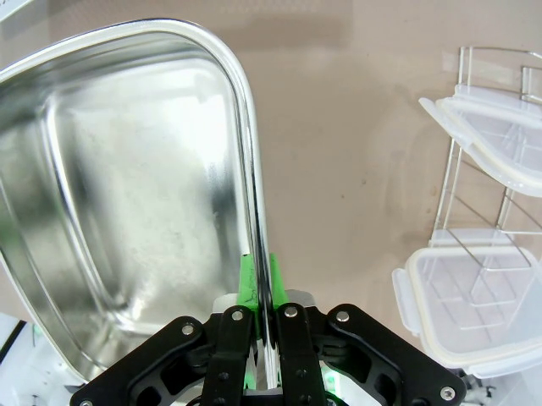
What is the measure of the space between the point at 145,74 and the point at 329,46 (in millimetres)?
158

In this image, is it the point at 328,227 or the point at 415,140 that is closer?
the point at 415,140

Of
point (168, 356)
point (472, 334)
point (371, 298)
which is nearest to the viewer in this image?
point (168, 356)

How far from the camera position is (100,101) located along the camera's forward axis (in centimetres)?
21.3

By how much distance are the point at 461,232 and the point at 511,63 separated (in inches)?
7.88

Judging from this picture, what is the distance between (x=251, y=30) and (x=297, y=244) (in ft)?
0.725

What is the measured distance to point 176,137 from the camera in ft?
0.753

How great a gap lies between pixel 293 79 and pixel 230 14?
84mm

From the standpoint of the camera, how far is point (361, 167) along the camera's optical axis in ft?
0.954

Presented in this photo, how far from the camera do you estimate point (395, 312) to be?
0.369 meters

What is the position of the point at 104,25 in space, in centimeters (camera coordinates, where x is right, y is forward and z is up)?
(-16.8, 23.9, 18.5)

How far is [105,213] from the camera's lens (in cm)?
27.1

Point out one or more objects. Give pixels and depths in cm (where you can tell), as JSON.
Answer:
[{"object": "empty tin", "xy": [126, 168], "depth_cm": 24.5}, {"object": "clear lids", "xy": [473, 314]}]

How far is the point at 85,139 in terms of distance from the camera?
23.1 centimetres

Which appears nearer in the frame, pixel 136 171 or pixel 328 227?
pixel 136 171

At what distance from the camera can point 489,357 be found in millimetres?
190

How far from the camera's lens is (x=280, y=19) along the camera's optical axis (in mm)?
237

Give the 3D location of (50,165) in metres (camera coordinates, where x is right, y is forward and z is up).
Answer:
(-0.204, 0.232, 0.041)
